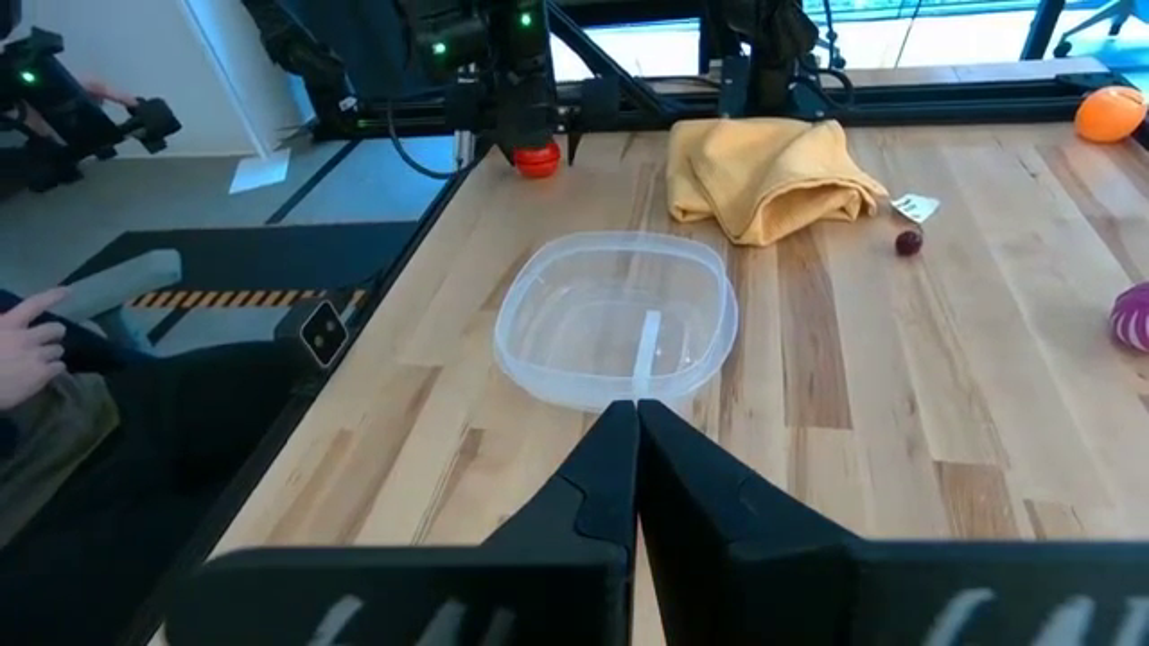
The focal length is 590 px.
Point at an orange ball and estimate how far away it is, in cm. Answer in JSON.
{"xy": [1110, 113], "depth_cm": 60.5}
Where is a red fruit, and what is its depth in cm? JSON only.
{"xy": [907, 244], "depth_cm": 51.8}
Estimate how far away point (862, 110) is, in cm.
71.0
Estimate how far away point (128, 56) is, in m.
2.601
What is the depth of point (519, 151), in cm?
66.6
